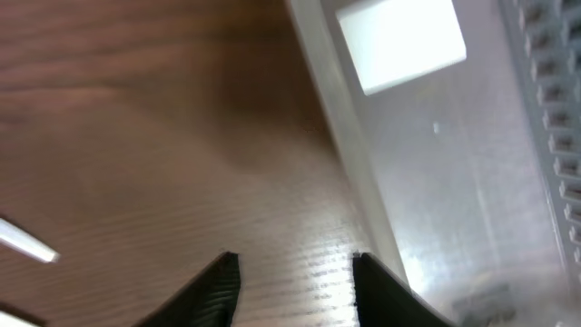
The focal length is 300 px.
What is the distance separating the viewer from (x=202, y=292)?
0.065 meters

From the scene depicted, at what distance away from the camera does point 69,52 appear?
6.49 inches

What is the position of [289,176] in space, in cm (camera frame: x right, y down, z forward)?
(-0.2, 0.7, 17.3)

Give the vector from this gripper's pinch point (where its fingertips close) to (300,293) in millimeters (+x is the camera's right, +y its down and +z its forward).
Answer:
(5, 47, 87)

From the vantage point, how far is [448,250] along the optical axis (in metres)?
0.176

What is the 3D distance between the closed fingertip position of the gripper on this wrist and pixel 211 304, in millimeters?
32

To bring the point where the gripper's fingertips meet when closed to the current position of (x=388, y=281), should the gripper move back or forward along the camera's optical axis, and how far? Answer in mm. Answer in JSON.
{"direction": "back", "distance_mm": 24}

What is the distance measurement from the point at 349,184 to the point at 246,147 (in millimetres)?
64

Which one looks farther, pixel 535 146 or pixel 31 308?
pixel 31 308

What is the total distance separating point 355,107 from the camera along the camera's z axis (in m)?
0.166

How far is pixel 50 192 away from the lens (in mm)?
176

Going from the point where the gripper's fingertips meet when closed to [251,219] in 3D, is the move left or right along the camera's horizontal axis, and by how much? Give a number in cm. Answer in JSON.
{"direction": "left", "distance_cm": 2.4}

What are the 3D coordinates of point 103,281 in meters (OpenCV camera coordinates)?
(-0.119, 0.074, 0.183)

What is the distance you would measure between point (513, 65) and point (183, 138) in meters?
0.185

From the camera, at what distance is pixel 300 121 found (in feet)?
0.550

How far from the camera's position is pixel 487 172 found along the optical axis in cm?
16.9

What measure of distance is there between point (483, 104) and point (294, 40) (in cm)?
11.1

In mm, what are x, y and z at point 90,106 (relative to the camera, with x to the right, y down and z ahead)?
(-117, -33, 169)

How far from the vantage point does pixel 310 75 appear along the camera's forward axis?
0.164 meters

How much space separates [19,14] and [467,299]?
1.013ft

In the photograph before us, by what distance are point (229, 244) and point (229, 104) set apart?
8.4 cm

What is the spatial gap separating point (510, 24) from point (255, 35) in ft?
0.431

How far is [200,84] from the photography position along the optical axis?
0.544ft
